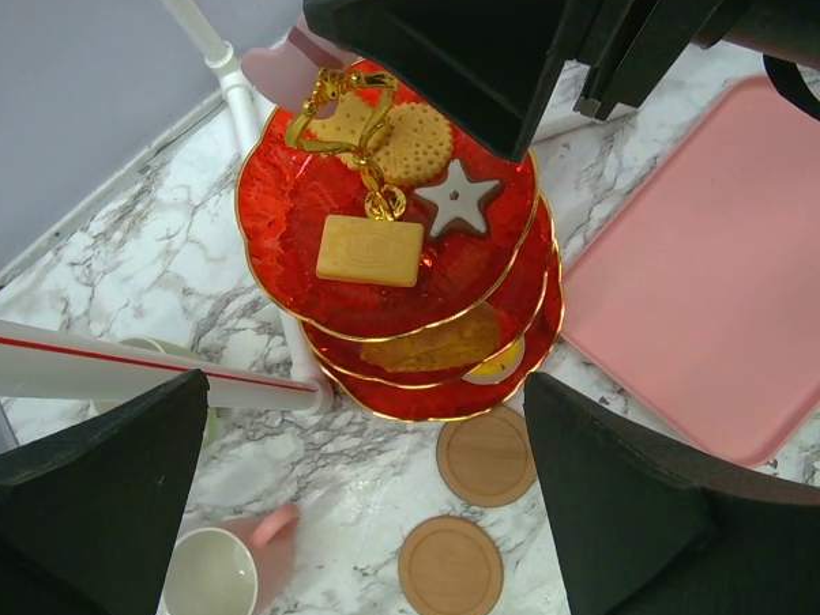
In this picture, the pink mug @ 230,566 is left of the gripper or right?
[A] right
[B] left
[B]

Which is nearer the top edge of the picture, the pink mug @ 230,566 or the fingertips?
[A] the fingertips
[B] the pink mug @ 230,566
[A]

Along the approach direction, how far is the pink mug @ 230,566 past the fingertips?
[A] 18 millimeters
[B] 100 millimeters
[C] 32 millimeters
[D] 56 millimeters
[D]

